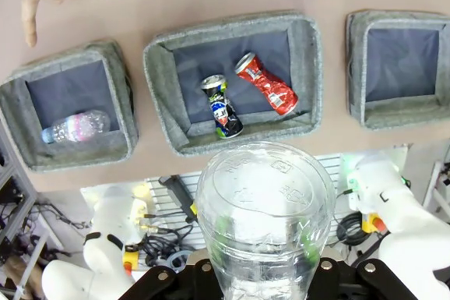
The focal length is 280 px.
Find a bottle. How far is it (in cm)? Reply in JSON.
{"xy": [81, 127], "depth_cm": 49.4}
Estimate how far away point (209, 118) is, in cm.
55.7
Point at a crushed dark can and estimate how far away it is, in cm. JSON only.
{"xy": [214, 85], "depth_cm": 47.4}
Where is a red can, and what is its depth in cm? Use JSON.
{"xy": [283, 100], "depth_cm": 50.4}
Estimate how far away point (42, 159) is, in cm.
54.3
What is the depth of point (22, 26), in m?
0.401
